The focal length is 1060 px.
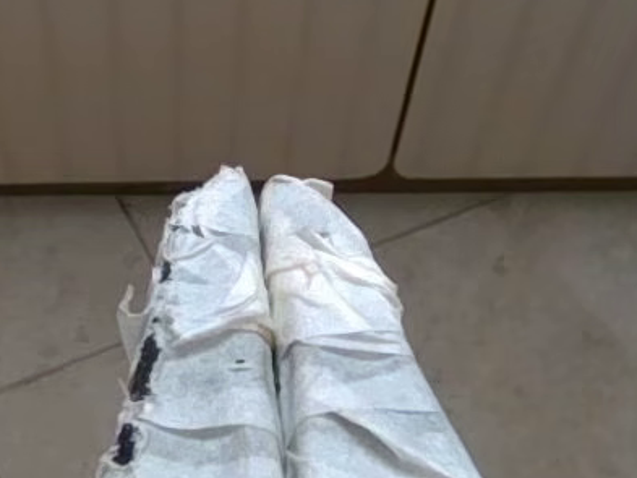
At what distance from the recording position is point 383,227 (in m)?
0.968

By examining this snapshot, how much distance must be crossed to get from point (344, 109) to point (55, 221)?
0.277m

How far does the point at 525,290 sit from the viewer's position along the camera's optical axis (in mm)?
936

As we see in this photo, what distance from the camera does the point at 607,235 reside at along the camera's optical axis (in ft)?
3.227

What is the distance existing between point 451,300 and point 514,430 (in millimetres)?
127

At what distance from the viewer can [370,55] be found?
0.806m

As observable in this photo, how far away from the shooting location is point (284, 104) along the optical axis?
0.839 metres

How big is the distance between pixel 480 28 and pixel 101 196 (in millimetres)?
364

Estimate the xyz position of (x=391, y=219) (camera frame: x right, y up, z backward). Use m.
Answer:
(0.062, 0.016, -0.968)

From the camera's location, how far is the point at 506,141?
91.4 centimetres

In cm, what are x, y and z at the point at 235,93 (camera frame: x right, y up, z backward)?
(-6.6, 11.2, -82.2)

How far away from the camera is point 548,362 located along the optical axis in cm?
89.5

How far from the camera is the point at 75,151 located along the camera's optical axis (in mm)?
858

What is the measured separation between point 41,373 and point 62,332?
0.136ft

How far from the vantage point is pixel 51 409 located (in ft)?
2.670

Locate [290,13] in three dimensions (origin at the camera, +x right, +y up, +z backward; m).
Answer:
(-0.022, 0.160, -0.763)
